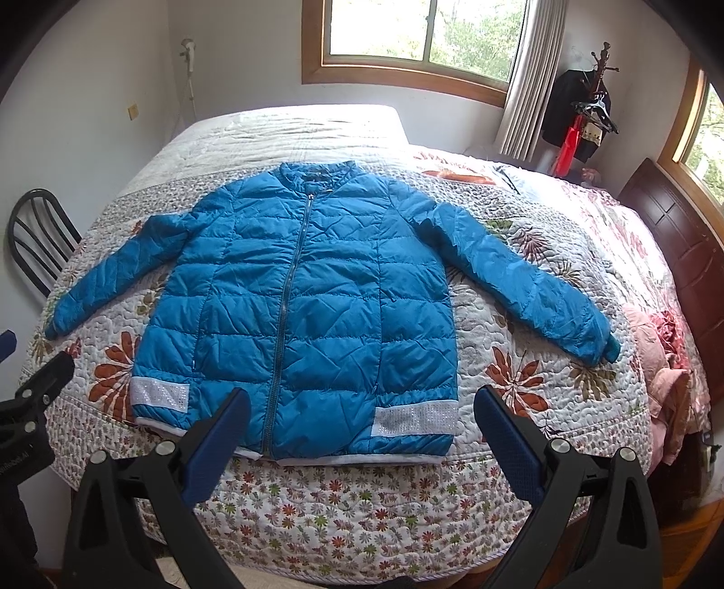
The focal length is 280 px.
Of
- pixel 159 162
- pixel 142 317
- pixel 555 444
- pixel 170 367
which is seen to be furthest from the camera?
pixel 159 162

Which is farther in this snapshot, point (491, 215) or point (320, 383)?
point (491, 215)

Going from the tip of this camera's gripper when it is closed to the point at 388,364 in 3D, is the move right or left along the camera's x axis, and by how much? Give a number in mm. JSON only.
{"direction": "right", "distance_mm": 30}

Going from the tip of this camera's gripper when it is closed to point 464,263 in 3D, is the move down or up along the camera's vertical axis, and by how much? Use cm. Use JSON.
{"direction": "up", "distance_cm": 10.8}

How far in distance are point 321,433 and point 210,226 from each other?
414 millimetres

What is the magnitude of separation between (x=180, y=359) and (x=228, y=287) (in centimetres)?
12.7

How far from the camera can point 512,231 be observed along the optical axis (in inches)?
21.17

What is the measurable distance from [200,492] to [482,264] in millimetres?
457

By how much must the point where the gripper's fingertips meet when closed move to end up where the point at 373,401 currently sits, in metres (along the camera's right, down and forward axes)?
(0.013, 0.069, 0.177)

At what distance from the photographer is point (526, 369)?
0.39 meters

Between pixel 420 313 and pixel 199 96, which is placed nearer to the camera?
pixel 420 313

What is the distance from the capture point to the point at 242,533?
0.20 metres

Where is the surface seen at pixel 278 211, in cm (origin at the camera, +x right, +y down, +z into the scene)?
(-15.5, -18.1, 48.0)

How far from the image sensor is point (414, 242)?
441 millimetres

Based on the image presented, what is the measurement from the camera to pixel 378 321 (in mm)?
351

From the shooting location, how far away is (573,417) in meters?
0.34

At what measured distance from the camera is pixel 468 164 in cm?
131.7

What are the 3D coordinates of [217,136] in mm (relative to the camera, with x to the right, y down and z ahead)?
(-543, -647, 792)

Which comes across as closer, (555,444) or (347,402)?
(555,444)

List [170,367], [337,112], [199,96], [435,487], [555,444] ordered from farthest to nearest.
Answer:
[199,96], [337,112], [170,367], [435,487], [555,444]

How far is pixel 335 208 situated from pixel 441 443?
0.42 meters

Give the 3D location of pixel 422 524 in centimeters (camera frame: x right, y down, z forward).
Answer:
(6.6, 23.7, 23.3)

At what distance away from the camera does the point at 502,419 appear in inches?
3.68

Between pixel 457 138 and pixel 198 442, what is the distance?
2.23 m

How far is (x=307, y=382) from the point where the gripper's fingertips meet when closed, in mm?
187

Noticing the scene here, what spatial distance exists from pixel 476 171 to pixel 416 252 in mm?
1203

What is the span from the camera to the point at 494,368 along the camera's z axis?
359 millimetres
